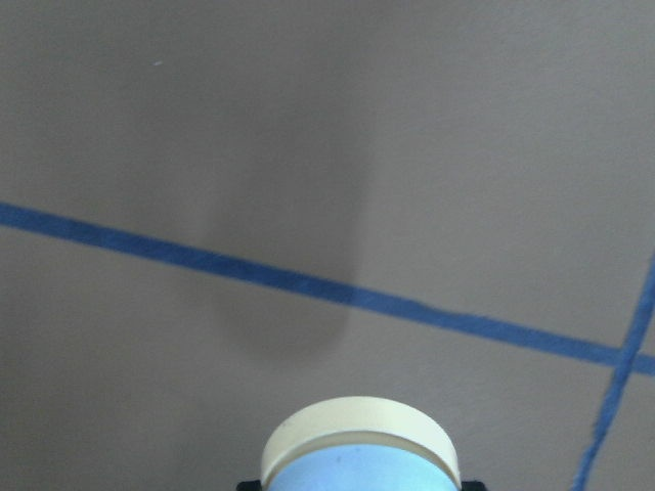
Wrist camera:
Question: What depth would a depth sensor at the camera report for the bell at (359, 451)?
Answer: 0.133 m.

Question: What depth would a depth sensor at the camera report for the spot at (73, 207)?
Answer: 0.220 m.

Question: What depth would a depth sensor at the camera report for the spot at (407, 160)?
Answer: 0.220 m.

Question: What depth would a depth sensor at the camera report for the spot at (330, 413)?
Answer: 0.148 m.

